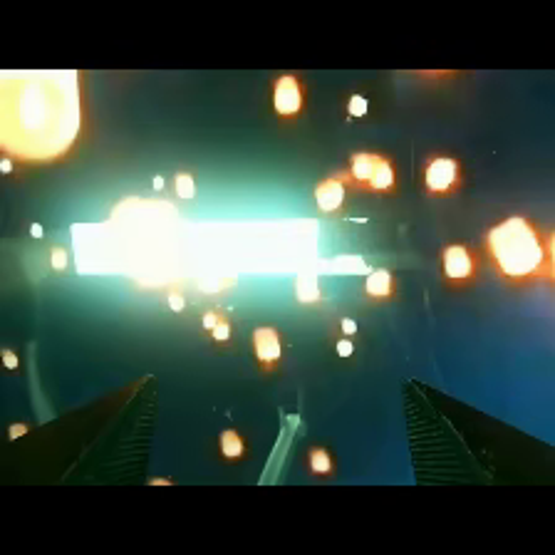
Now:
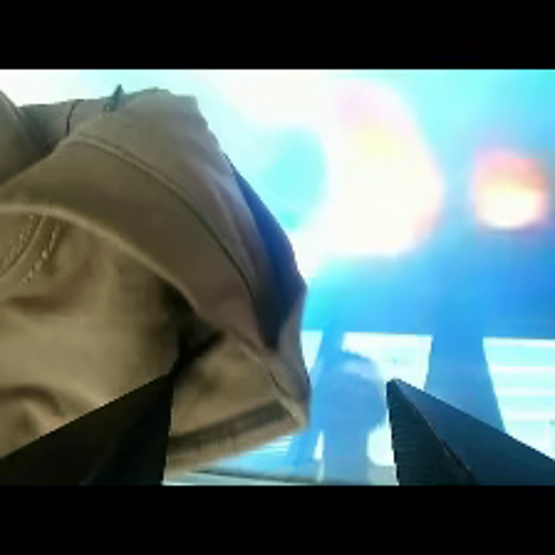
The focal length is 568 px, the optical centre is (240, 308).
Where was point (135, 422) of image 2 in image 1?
on the gripper
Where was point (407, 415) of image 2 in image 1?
on the gripper
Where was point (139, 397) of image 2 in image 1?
on the gripper
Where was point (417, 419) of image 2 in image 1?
on the gripper
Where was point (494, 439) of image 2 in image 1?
on the gripper
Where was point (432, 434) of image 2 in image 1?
on the gripper
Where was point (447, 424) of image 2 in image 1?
on the gripper
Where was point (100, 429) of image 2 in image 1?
on the gripper
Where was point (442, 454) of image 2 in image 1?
on the gripper
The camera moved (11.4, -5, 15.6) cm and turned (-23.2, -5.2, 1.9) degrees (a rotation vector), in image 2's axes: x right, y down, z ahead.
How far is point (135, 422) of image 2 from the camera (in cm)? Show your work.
In image 1: it moves with the camera, so can't triangulate
Estimated depth ≈ 13.8 cm
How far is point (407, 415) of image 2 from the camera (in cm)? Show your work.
In image 1: it moves with the camera, so can't triangulate
Estimated depth ≈ 16.0 cm
